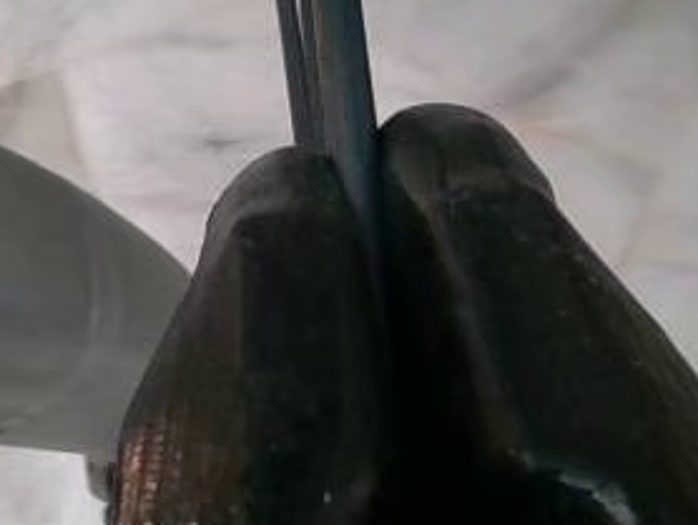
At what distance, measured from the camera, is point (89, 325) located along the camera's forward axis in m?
0.299

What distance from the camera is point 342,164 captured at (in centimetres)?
8.6

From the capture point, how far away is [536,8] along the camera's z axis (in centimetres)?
96.3

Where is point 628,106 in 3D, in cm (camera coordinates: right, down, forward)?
(24.3, -13.6, 90.7)

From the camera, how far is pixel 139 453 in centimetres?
6.3

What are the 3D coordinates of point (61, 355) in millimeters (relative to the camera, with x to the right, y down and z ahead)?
(-84, 27, 293)

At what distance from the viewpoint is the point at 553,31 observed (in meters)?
0.947

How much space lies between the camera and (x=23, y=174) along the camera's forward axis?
28.8 centimetres

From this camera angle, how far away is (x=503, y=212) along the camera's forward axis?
71mm

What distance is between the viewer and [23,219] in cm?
28.1

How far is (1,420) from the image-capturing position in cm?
29.7

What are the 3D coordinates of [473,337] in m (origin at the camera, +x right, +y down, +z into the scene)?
(0.008, 0.005, 0.064)
